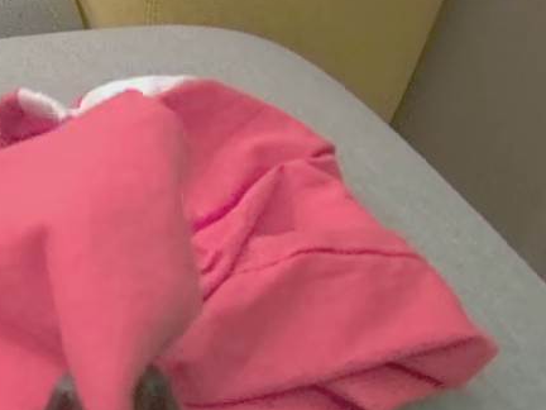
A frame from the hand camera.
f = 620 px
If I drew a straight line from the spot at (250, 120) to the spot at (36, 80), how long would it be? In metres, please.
About 0.130 metres apart.
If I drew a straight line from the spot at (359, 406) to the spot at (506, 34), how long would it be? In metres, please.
About 0.499 metres apart.
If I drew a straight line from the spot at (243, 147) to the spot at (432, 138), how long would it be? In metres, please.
About 0.478 metres apart.
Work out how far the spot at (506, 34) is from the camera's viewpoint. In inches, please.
Roughly 24.6 inches from the viewpoint.
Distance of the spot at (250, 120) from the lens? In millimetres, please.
About 275 millimetres.
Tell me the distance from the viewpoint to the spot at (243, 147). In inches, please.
10.4 inches.
